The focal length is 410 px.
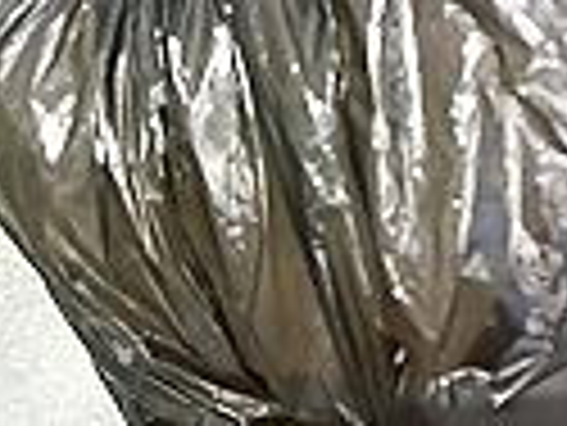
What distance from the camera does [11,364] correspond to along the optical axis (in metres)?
0.63

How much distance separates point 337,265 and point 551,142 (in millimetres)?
71

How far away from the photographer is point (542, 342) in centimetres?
12.2

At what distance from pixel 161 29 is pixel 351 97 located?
0.07m

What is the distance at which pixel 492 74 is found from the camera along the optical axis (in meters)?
0.12

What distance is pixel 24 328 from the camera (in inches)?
25.10

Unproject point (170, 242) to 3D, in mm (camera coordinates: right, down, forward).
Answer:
(-37, 10, 136)

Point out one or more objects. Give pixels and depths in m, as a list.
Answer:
- trash bag (274, 206): 0.128 m

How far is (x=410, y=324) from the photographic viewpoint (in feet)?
0.39

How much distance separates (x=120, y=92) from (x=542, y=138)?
132 mm

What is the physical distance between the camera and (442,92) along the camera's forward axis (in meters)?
0.12

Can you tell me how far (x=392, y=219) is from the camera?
11.9cm

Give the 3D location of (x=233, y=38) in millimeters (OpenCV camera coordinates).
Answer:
(-16, -56, 131)

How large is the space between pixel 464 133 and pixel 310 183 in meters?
0.05

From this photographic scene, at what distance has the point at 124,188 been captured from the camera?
0.14 meters
